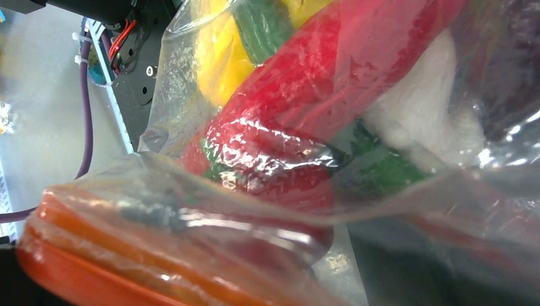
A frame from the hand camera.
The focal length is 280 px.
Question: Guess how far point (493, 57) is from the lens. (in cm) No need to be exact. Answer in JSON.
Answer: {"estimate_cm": 12}

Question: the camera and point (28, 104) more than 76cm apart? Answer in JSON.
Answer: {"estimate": false}

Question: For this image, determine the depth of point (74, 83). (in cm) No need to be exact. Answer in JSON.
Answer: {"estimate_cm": 31}

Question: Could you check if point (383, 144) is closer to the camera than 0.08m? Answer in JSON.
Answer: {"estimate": false}

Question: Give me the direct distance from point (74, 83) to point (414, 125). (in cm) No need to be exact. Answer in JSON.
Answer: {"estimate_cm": 35}

